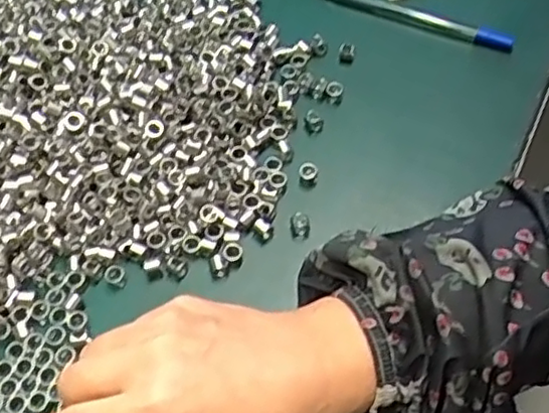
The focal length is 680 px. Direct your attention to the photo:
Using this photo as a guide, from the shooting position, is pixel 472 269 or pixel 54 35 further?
pixel 54 35

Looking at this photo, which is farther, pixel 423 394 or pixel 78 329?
pixel 78 329

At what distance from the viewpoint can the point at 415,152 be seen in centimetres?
42.5

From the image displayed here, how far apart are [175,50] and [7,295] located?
0.617 ft

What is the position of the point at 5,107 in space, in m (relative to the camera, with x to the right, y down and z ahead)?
(-0.162, -0.059, 0.409)

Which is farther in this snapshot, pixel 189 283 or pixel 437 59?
pixel 437 59

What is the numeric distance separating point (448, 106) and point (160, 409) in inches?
10.78

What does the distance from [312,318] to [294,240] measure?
0.257 ft

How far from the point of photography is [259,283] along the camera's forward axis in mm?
370

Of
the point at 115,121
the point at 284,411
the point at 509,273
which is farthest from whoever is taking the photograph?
the point at 115,121

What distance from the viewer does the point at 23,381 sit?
0.336 meters

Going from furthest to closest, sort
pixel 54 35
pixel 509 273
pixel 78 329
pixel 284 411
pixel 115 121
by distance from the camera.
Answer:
pixel 54 35, pixel 115 121, pixel 78 329, pixel 509 273, pixel 284 411

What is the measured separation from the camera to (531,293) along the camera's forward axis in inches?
11.85

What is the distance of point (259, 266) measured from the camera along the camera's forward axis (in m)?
0.374

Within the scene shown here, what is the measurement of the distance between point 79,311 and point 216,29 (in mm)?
210

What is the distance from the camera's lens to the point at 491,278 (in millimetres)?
300

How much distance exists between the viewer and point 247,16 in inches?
18.16

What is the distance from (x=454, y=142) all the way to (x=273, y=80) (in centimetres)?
12.0

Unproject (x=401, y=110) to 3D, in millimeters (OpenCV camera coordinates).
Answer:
(81, -61, 436)

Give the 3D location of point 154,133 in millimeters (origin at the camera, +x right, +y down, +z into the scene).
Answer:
(-69, -42, 391)

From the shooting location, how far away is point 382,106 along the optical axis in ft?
1.427

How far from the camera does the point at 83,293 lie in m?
0.366

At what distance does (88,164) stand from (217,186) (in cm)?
7.7
